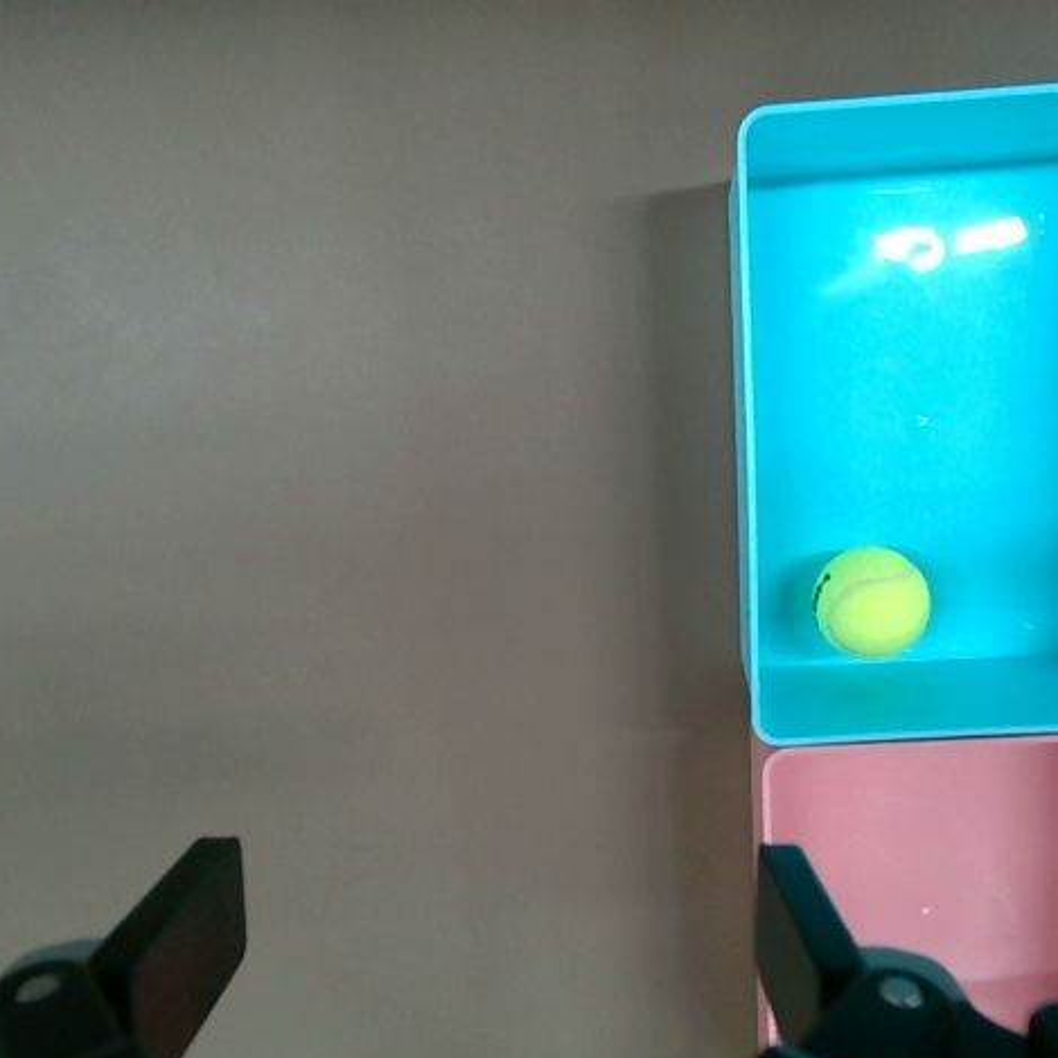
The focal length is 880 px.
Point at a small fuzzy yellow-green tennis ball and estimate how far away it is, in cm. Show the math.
Location: (871, 596)
Opposite edges: (813, 603), (930, 603)
Size in the image = 930 − 813 = 117 px
Actual size ≈ 6.3 cm
Distance from the camera = focal length × actual size ÷ size in the image = 880 × 6.3 ÷ 117 = 47.4 cm
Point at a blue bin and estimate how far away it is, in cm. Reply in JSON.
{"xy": [993, 280], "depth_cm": 50.9}
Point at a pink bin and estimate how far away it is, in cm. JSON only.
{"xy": [1038, 862], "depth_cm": 56.9}
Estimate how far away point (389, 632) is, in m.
0.560
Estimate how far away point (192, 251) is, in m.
0.523
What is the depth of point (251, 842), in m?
0.589
